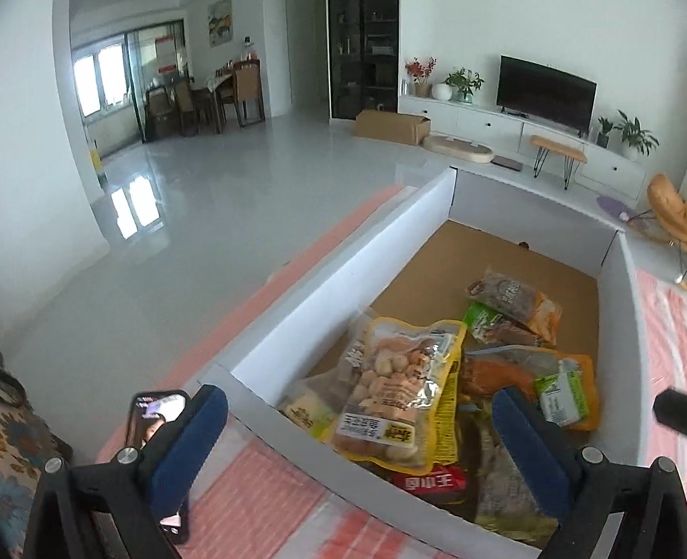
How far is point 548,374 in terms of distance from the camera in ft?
0.807

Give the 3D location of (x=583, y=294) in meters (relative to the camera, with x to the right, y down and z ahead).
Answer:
(0.360, 0.017, 0.371)

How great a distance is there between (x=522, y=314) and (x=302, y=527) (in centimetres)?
32.1

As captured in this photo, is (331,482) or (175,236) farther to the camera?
(175,236)

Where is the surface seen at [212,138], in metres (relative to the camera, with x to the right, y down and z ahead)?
(-1.560, -1.684, 3.237)

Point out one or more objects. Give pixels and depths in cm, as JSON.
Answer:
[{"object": "white-walled box", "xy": [332, 294], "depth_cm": 30.1}, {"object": "small green packet", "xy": [560, 397], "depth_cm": 22.6}, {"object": "phone", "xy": [149, 415], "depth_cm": 26.1}, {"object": "orange bag", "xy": [500, 369], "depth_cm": 26.1}]

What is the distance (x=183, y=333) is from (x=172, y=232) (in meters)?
0.882

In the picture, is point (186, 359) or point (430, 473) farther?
point (186, 359)

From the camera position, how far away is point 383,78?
8.450ft

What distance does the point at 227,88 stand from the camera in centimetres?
316.9

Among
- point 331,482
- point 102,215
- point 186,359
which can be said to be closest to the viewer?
point 331,482

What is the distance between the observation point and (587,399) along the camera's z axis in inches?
8.73

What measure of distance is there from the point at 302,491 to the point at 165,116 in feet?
15.721

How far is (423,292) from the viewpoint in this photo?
392 mm

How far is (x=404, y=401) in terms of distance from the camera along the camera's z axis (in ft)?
0.734

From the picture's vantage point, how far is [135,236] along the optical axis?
1744mm

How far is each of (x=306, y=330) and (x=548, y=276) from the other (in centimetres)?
37.0

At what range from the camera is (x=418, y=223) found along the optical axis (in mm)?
417
